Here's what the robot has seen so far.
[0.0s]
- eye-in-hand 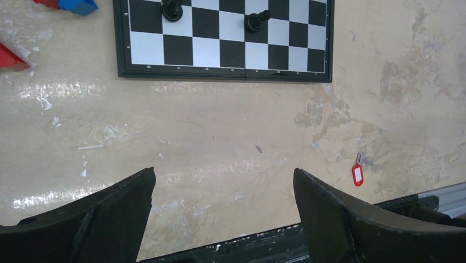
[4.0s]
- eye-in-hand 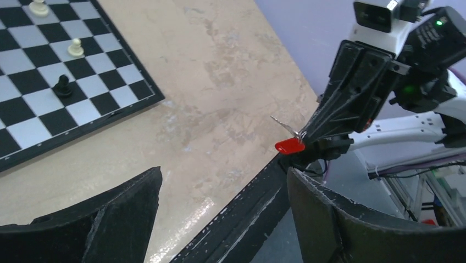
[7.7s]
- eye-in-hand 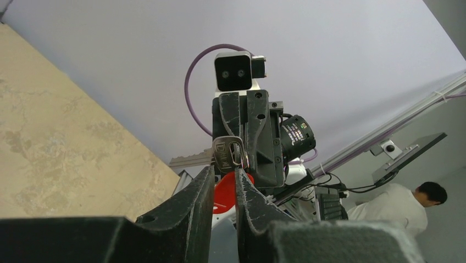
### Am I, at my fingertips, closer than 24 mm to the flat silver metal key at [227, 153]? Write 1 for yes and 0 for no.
1

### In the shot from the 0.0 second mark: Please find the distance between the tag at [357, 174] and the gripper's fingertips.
408 mm

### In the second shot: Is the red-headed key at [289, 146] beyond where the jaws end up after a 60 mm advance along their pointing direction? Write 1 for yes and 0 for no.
1

